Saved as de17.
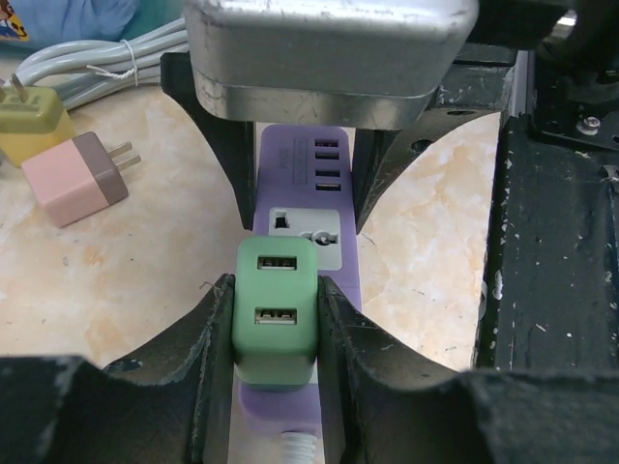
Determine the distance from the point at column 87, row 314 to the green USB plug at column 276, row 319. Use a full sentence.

The vector from the point at column 87, row 314 to the green USB plug at column 276, row 319 has a length of 13.4 cm.

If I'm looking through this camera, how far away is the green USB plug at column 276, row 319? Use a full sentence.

From the viewpoint of this photo, the green USB plug at column 276, row 319 is 12.3 cm away.

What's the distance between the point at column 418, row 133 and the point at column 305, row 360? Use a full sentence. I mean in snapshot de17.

distance from the point at column 418, row 133 to the point at column 305, row 360 is roughly 8.9 cm

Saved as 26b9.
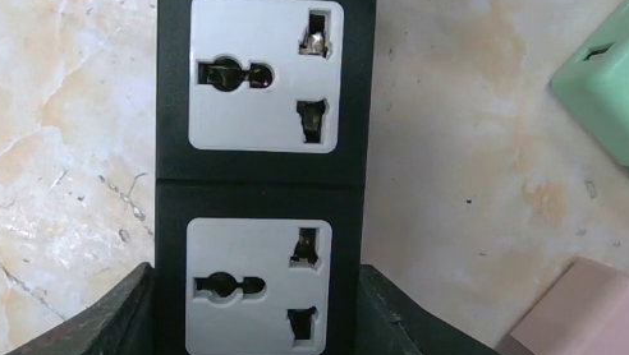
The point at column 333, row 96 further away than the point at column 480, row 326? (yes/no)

no

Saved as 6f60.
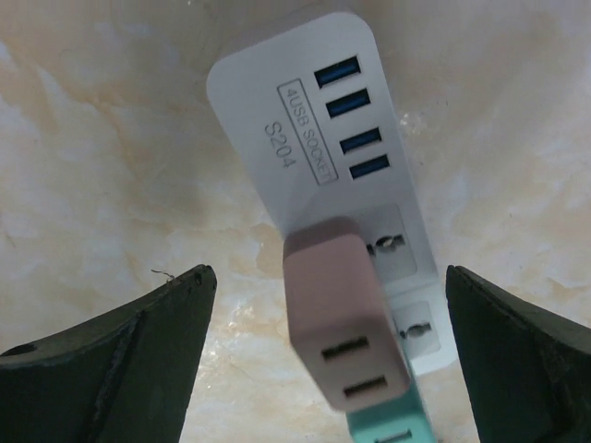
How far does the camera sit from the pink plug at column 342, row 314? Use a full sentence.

Along the camera's viewing axis, the pink plug at column 342, row 314 is 10.0 cm out.

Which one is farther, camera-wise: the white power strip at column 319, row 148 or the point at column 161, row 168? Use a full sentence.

Between the white power strip at column 319, row 148 and the point at column 161, row 168, the more distant from the lens is the point at column 161, row 168.

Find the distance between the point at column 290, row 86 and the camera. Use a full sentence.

The distance from the camera to the point at column 290, row 86 is 11.2 cm.

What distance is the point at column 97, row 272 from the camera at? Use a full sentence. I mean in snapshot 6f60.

The point at column 97, row 272 is at a depth of 18.3 cm.

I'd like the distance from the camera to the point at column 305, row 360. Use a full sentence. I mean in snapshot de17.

The point at column 305, row 360 has a depth from the camera of 12.4 cm.

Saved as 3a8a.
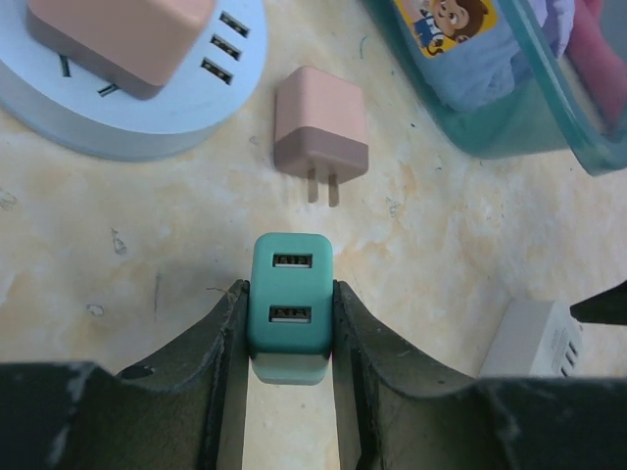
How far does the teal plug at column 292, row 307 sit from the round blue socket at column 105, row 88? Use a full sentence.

A string stretched from the round blue socket at column 105, row 88 to the teal plug at column 292, row 307 would measure 9.2 cm.

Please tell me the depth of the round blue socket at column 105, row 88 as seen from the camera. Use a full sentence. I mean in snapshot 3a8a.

The round blue socket at column 105, row 88 lies at roughly 13.1 cm from the camera.

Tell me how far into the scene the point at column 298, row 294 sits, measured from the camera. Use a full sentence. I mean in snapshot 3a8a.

The z-distance from the camera to the point at column 298, row 294 is 12.7 cm.

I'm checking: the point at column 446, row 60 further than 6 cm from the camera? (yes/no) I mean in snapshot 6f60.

yes

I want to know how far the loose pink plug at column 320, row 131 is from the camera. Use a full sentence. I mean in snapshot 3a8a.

The loose pink plug at column 320, row 131 lies at roughly 18.8 cm from the camera.

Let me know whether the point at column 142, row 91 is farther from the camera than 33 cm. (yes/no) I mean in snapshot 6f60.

no

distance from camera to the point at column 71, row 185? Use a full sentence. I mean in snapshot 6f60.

The picture puts the point at column 71, row 185 at a depth of 16.1 cm.

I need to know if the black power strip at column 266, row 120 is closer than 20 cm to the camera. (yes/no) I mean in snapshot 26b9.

yes

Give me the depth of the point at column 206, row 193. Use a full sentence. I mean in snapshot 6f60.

The depth of the point at column 206, row 193 is 16.4 cm.

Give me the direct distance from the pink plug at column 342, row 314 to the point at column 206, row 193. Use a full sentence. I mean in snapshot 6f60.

Going straight from the pink plug at column 342, row 314 to the point at column 206, row 193 covers 8.7 cm.

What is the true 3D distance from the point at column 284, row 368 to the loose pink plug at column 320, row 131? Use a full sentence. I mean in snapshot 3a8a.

The Euclidean distance from the point at column 284, row 368 to the loose pink plug at column 320, row 131 measures 10.5 cm.

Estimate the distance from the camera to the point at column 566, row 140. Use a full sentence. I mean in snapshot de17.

In camera coordinates, the point at column 566, row 140 has a depth of 29.4 cm.

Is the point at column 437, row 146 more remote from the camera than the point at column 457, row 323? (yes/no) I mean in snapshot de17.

yes

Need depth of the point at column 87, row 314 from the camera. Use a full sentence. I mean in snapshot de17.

The camera depth at the point at column 87, row 314 is 20.5 cm.

